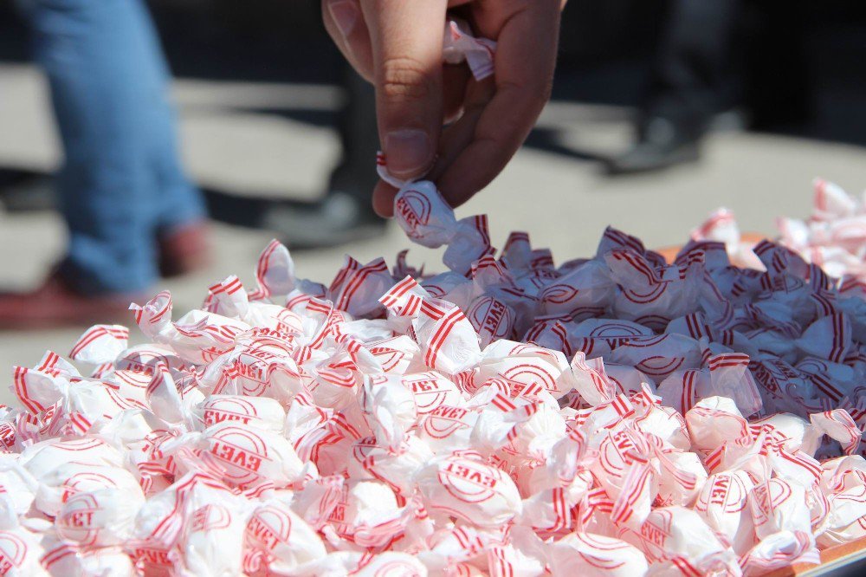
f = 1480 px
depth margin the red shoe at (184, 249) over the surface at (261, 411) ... 3ft
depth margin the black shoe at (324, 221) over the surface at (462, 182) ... 4ft
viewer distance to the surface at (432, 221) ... 5ft
